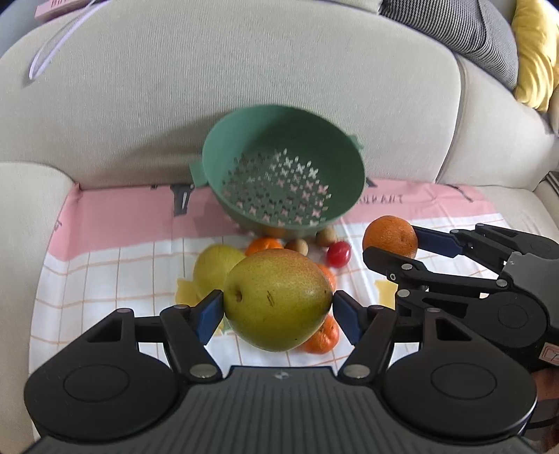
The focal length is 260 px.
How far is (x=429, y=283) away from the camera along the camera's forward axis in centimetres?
13.1

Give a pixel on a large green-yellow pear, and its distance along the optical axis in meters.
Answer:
(277, 300), 0.118 meters

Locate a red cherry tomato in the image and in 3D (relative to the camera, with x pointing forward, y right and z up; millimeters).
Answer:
(339,254), at (300, 67, -27)

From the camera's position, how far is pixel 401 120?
1.341 ft

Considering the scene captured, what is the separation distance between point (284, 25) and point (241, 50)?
2.92 inches

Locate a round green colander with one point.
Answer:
[283, 167]

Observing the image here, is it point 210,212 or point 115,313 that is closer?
point 115,313

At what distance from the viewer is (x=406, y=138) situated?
0.434 meters

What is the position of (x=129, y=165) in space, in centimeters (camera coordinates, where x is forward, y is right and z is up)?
(34.4, -23.6, 10.2)

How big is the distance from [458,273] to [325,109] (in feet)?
1.102

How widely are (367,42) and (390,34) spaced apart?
0.063 metres

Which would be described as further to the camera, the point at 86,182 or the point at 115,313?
the point at 86,182

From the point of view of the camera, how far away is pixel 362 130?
15.85 inches

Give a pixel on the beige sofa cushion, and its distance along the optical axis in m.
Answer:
(209,87), 0.308 m

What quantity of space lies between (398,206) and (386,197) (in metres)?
0.027

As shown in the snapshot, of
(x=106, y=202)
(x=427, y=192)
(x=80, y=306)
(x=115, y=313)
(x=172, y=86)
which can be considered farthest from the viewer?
(x=427, y=192)

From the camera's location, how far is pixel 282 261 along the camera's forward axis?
5.03 inches

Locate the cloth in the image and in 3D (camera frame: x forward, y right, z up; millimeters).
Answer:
(115,272), at (262, -199, -50)

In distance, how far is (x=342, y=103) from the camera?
0.368m

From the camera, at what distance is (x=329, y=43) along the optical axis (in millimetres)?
310

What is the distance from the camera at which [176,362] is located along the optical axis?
63 mm

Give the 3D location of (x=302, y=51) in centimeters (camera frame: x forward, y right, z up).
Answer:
(31.0, 3.0, 26.0)
